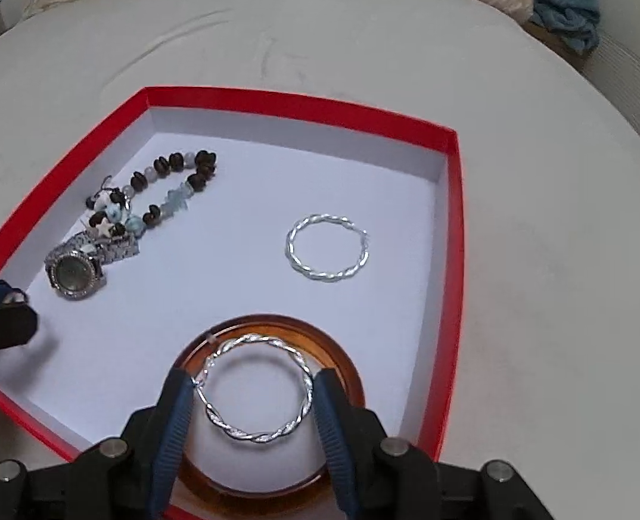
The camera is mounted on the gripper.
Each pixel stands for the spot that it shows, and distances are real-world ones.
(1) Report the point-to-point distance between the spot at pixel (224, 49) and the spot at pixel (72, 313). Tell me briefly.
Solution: Roughly 333mm.
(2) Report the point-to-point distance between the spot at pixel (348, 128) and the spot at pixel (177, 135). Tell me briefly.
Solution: Roughly 116mm.
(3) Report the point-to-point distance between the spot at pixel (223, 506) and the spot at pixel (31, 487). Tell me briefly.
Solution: Roughly 61mm.
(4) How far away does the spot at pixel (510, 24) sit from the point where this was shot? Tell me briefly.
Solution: Around 638mm.
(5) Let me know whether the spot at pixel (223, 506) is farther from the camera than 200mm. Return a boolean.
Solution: false
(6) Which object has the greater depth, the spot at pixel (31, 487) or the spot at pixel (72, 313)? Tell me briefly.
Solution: Probably the spot at pixel (72, 313).
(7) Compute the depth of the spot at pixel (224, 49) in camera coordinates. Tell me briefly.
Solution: Somewhere near 348mm.
